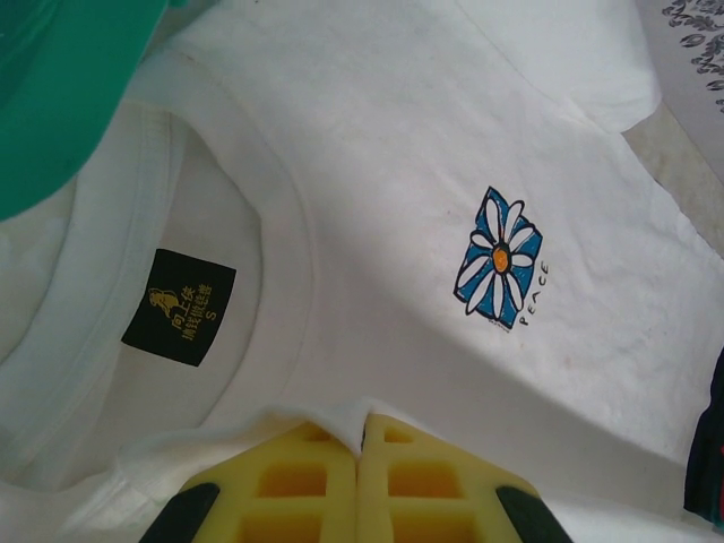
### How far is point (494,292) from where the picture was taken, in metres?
0.299

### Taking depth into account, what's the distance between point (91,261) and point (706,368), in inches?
25.1

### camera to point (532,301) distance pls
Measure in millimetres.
323

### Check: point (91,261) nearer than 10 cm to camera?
nope

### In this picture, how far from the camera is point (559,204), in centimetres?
33.0

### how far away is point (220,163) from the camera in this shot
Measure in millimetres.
193

